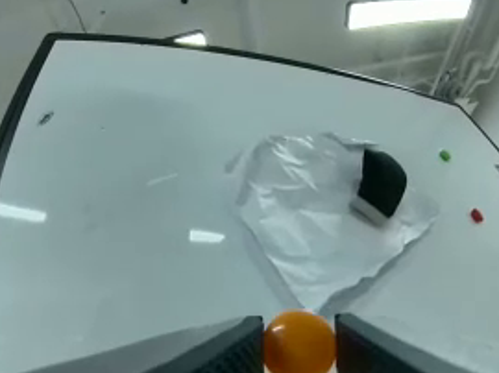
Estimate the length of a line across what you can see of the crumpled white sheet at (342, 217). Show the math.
Actual size ≈ 20.3 cm
Opposite edges: (286, 135), (379, 271)
Size in the image = √((379 − 286)² + (271 − 135)²) = 165 px
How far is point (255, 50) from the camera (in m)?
2.62
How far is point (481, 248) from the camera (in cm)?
41.4
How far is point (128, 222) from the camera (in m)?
0.23
